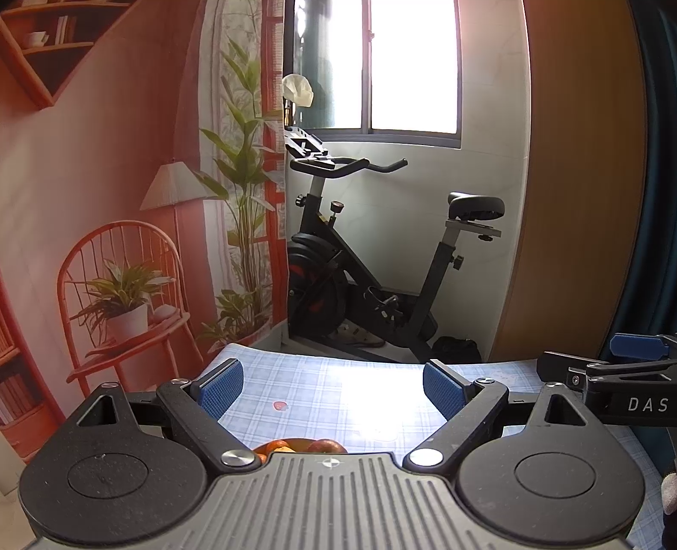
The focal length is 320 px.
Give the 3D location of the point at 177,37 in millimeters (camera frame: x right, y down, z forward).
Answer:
(-457, -697, 651)

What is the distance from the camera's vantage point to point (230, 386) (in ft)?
0.39

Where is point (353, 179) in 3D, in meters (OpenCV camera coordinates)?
(0.073, -0.452, 1.487)

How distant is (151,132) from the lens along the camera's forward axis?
0.70 m

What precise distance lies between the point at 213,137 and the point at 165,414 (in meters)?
0.99

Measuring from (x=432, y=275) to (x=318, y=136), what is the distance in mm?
963

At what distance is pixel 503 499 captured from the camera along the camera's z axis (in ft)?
0.14

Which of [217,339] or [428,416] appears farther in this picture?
[217,339]

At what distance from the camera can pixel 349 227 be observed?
1570 mm

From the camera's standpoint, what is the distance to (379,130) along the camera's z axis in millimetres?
1497

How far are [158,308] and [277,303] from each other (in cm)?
55.6

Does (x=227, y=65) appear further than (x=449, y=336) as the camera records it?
No

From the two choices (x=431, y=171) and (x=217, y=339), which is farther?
(x=431, y=171)

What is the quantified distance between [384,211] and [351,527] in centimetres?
148.4

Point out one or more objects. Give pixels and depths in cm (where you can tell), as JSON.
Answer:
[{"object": "exercise bike", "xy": [426, 290], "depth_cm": 118.3}, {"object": "bright window", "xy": [402, 62]}, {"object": "wooden panel", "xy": [582, 190], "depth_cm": 57.0}]

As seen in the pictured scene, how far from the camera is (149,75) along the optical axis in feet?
2.07

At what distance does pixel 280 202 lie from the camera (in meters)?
1.22

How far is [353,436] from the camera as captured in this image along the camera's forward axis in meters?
0.49
